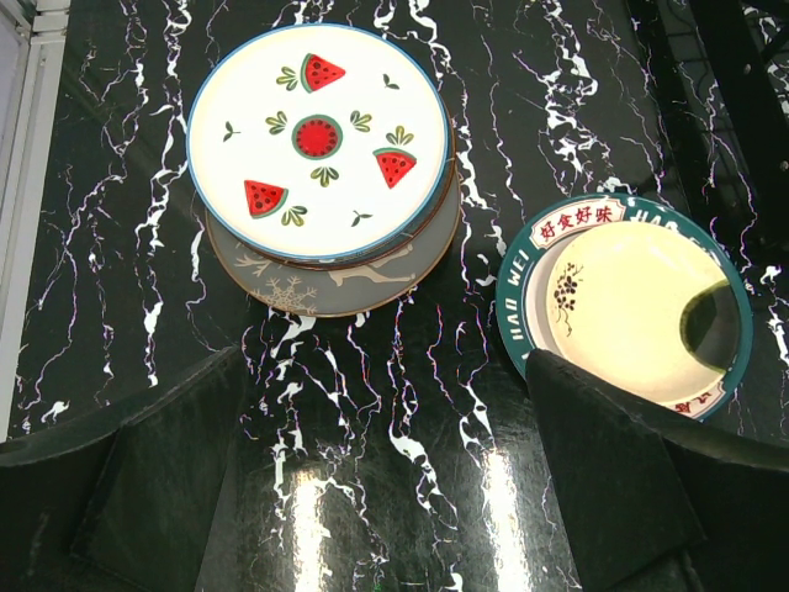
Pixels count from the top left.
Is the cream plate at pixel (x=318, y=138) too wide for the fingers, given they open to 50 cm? Nope
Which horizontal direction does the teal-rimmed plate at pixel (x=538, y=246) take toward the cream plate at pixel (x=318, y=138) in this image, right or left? left
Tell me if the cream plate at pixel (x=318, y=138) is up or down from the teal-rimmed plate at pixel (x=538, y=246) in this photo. up
